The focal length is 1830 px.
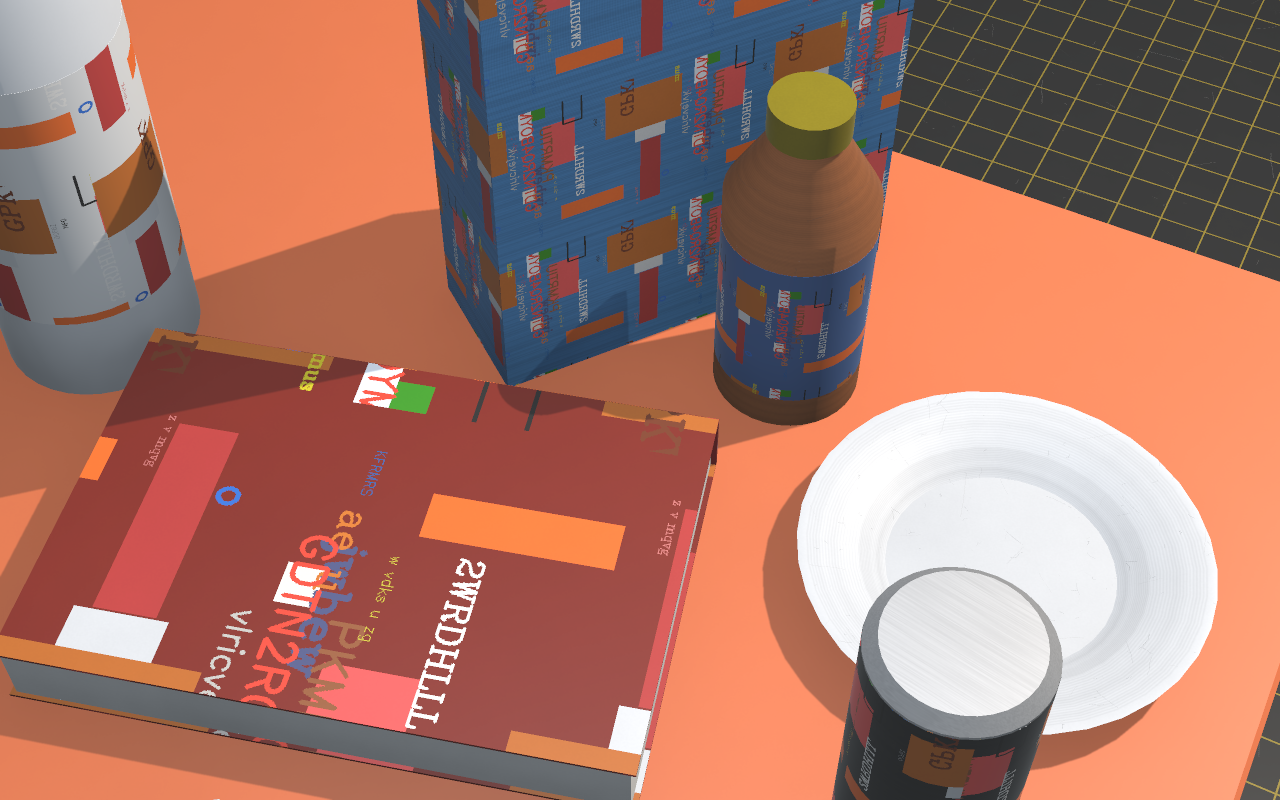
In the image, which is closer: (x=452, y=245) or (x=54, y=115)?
(x=54, y=115)

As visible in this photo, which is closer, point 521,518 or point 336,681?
point 336,681

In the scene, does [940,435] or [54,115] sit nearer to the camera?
[54,115]

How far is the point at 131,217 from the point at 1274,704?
3.234ft

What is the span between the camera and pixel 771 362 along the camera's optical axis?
674mm

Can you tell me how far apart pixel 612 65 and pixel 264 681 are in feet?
0.767

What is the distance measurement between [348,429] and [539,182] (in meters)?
0.115

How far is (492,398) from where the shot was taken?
674 mm

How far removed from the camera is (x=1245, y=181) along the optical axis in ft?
5.580

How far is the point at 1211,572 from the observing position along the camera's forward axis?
2.097 ft

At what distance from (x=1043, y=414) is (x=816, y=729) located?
156mm

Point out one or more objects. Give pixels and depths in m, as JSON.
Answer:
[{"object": "book", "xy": [373, 567], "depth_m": 0.625}]

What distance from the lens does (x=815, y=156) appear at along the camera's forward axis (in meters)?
0.613

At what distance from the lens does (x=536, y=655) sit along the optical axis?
60.3 cm

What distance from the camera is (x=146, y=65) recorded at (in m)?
0.835

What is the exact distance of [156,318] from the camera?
69.7 centimetres

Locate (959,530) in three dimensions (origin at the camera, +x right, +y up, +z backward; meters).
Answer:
(0.116, -0.047, -0.664)

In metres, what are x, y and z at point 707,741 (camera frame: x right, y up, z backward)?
(0.023, -0.114, -0.613)
